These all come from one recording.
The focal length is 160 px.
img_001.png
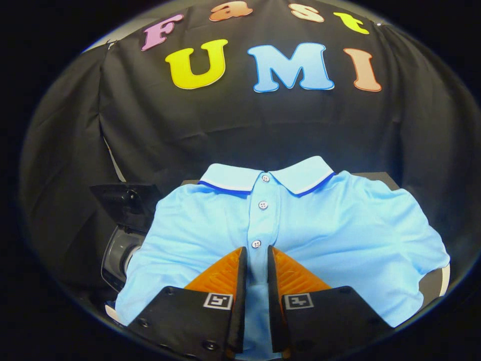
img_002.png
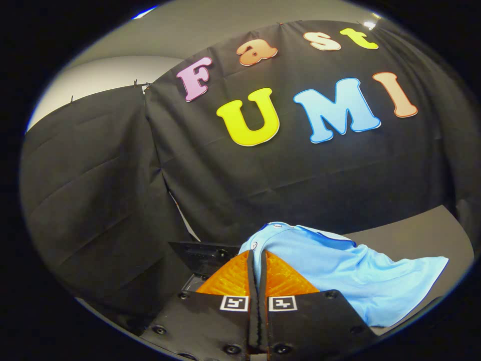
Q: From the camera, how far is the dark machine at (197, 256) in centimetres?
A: 45.4 cm
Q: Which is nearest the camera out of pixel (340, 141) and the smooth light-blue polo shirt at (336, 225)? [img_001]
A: the smooth light-blue polo shirt at (336, 225)
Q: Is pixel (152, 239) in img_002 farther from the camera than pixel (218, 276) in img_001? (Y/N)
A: Y
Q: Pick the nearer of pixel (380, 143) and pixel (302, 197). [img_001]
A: pixel (302, 197)
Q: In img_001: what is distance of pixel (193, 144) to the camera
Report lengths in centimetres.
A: 81.0 cm
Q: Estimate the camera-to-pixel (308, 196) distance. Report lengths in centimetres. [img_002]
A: 78.0 cm
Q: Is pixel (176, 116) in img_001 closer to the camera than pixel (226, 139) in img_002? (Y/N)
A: Y
